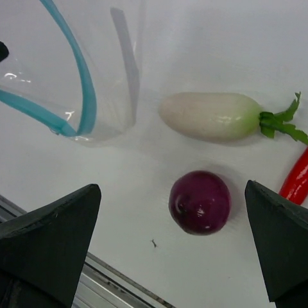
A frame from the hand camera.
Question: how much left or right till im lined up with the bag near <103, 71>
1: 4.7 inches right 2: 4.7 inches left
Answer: 2

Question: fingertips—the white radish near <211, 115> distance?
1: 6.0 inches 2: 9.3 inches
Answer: 1

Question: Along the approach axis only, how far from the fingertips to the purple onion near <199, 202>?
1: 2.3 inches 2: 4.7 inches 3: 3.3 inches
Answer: 1

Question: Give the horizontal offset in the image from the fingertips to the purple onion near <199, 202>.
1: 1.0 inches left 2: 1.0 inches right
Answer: 2

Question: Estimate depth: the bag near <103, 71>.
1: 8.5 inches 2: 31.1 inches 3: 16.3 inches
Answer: 3

